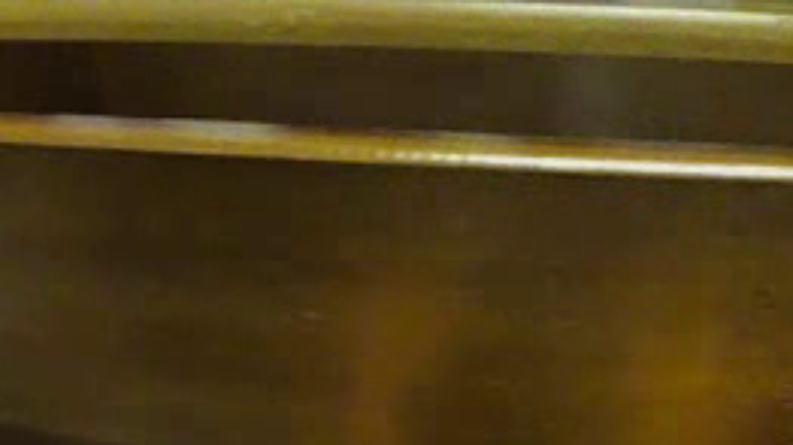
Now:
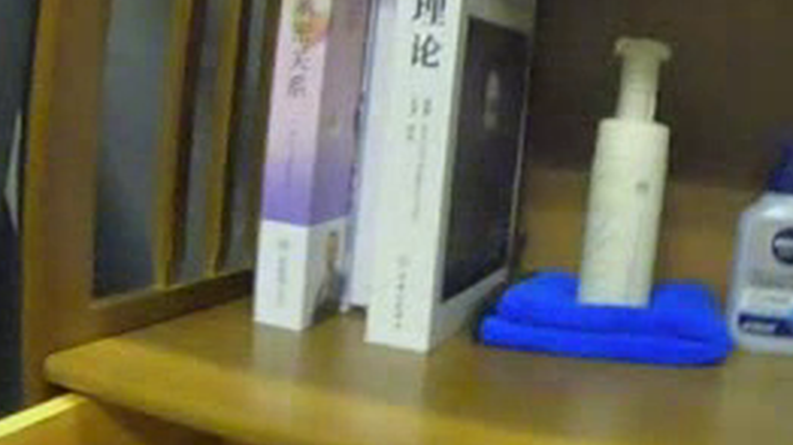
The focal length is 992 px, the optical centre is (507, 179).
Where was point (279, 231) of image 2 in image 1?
out of view
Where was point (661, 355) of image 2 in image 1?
out of view
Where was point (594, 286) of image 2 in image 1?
out of view
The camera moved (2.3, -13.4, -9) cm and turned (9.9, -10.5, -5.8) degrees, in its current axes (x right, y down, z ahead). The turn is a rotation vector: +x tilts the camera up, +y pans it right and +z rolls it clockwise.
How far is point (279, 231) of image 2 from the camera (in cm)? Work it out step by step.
Match in image 1: out of view, so can't triangulate
Depth by eye ≈ 53.0 cm
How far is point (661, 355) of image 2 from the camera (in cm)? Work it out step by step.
Match in image 1: out of view, so can't triangulate
Depth by eye ≈ 52.6 cm
